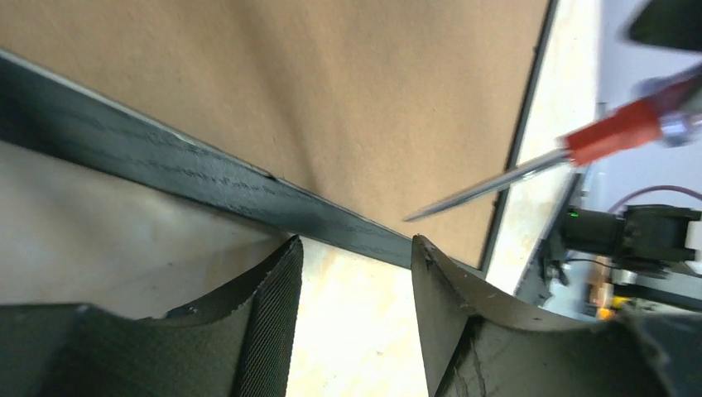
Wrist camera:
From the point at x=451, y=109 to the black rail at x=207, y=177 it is 16.2 centimetres.
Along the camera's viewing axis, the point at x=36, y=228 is 8.9 centimetres out.
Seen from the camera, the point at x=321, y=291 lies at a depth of 17.0 centimetres.
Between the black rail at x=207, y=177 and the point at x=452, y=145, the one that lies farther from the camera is the point at x=452, y=145.
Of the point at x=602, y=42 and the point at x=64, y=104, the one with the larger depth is the point at x=602, y=42.
